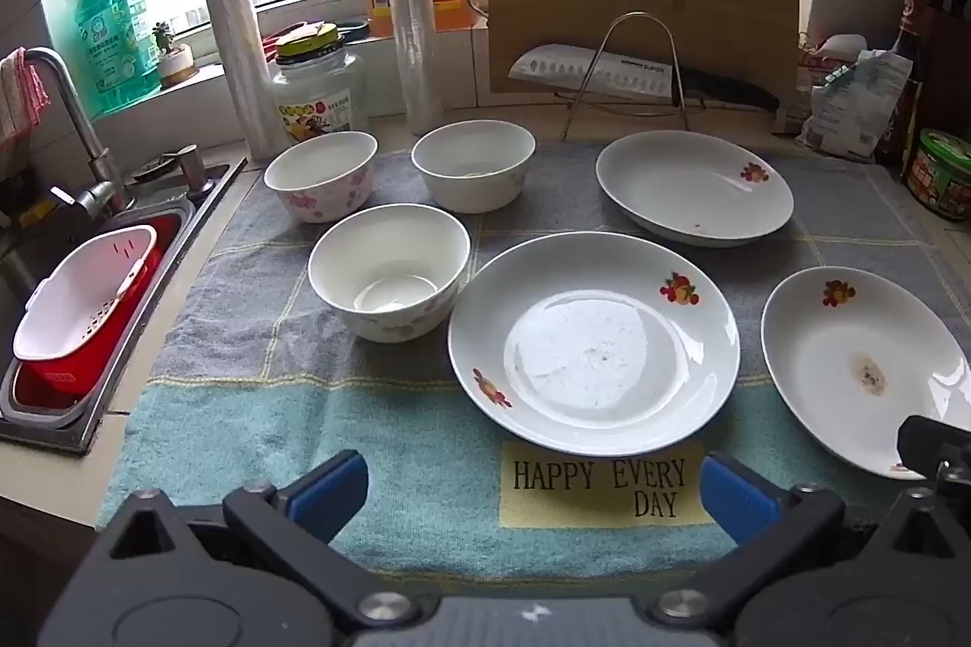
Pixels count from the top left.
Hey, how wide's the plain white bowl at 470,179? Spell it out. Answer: Ninety-five millimetres.
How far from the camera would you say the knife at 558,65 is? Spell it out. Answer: Four hundred eighty-four millimetres.
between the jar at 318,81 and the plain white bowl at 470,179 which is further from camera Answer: The jar.
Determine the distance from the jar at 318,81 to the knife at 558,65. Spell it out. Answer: Two hundred fifty-nine millimetres.
